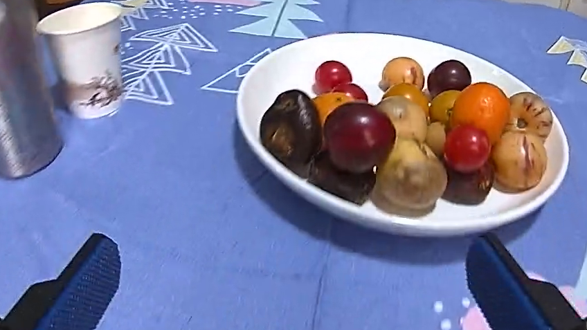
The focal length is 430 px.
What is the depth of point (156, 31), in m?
0.470
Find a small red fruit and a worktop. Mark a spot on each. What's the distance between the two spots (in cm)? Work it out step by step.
Small red fruit: pixel (466, 147), depth ~ 24.0 cm
Worktop: pixel (195, 218), depth ~ 25.4 cm
Gap in the image plane ~ 17.1 cm
Depth gap = 25.4 - 24.0 = 1.4 cm
Straight-line distance = sqrt(gap in the image plane**2 + depth gap**2) = sqrt(17.1**2 + 1.4**2) = 17.2 cm
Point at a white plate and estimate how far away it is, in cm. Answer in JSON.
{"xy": [541, 198], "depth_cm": 22.2}
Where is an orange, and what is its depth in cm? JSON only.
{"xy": [480, 108], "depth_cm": 25.8}
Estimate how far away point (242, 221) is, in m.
0.256
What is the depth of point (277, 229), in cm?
25.2
